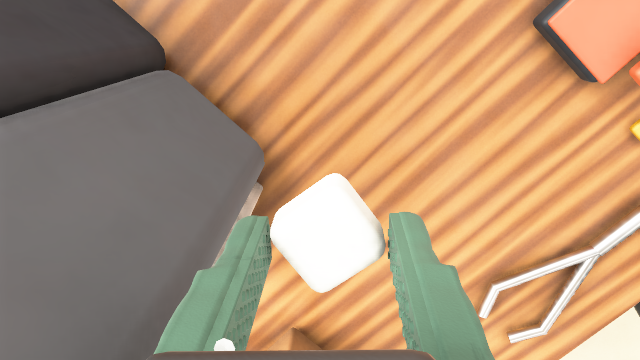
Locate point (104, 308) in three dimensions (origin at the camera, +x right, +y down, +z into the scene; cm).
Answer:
(-7.3, 4.3, 16.1)

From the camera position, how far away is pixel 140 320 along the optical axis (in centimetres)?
16.9

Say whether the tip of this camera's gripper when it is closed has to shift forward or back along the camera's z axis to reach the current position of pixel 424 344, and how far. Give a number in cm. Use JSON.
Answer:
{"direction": "back", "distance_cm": 7.0}

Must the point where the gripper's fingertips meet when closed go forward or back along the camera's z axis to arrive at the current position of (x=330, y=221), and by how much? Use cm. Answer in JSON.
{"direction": "back", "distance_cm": 1.9}

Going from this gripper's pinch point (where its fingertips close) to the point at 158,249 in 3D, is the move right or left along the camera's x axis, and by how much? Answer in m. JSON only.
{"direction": "left", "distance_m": 0.072}

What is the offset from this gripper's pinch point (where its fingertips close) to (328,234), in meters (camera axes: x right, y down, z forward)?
(-0.001, -0.003, -0.018)

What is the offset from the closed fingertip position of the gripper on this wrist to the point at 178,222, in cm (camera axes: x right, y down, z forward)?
(-7.1, 0.1, 6.2)

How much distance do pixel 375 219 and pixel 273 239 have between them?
0.117 ft

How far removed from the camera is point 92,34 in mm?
318

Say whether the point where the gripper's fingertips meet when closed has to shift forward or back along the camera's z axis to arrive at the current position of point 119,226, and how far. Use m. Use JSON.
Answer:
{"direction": "forward", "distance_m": 0.029}

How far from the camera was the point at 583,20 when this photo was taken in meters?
0.356

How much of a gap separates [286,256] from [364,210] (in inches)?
1.16

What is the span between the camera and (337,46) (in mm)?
402

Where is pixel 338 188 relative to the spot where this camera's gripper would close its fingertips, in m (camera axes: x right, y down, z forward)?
(0.003, -0.017, -0.019)

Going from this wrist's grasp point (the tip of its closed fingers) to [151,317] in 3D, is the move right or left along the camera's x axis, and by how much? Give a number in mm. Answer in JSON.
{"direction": "left", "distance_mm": 65}

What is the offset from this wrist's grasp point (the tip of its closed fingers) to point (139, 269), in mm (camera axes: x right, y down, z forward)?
(-74, 15, 19)

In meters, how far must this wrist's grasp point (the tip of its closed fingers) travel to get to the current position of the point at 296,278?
0.322

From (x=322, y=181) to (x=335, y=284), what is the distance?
0.034 metres

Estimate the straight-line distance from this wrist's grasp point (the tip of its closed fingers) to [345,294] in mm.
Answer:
329

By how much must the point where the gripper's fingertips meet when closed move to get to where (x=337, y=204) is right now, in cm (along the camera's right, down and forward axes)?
(0.2, -1.2, -2.1)
